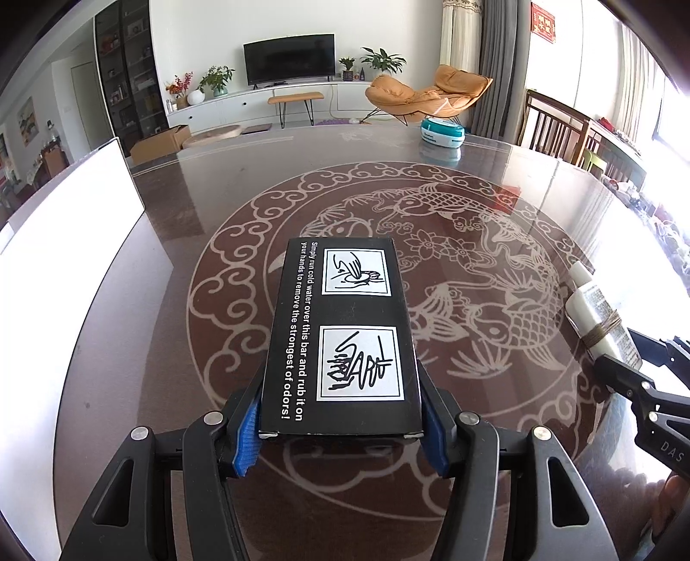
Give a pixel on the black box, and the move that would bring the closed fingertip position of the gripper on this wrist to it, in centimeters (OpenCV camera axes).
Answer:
(345, 332), offset (0.2, -2.1, -2.6)

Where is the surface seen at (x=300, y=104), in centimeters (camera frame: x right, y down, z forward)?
(-38.0, -189.0, 208.1)

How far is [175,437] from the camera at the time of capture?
0.222 feet

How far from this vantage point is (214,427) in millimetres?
70

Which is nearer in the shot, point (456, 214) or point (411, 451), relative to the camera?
point (411, 451)

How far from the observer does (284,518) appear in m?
0.08

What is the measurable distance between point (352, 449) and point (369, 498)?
0.03 m

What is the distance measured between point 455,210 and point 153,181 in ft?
1.32

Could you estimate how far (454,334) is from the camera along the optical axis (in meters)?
0.14

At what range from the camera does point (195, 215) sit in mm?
221

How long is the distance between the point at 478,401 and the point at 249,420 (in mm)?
107

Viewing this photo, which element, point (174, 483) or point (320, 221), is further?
point (320, 221)

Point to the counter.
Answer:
[538,202]

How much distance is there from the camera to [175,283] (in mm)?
165

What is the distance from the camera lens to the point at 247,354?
132 mm

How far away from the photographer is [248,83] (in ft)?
6.28

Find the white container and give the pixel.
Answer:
[65, 242]

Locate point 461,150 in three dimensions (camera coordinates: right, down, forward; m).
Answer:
(0.199, -0.240, 0.354)

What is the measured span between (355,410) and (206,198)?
257 mm

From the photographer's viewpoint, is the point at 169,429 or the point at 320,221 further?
the point at 320,221
